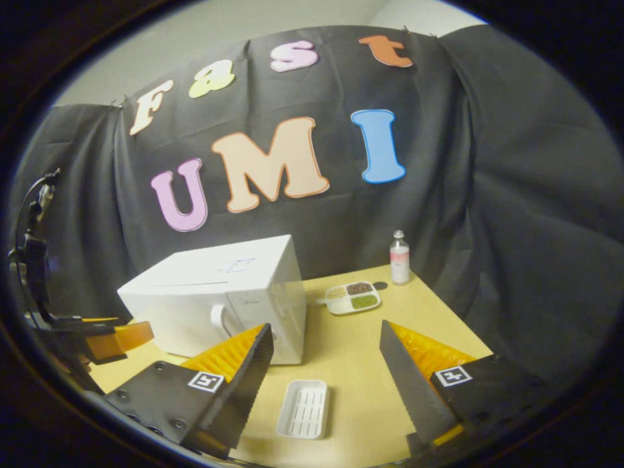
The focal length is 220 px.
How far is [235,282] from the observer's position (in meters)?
0.33

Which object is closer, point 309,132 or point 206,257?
point 206,257

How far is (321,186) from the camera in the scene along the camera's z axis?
0.70 metres

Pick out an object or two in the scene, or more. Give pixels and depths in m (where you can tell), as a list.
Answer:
- food dish (352, 298): 0.598 m
- white tray (304, 409)

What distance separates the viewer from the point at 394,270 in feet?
2.04

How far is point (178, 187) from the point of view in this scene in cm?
71.2

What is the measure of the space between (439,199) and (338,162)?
0.42 m

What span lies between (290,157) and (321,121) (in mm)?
183

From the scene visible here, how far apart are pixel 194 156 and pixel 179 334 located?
685mm

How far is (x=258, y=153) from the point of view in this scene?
2.164 feet

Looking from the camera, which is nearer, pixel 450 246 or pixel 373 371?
pixel 373 371

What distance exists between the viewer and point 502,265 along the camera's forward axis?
560 millimetres

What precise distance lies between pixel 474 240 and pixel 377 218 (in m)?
0.46

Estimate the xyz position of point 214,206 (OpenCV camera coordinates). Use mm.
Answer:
(-368, -118, 726)

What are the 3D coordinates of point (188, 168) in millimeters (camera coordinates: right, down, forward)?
(-481, -290, 679)

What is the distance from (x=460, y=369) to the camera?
0.184 feet

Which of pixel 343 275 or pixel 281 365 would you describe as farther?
pixel 343 275

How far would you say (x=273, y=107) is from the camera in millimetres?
616
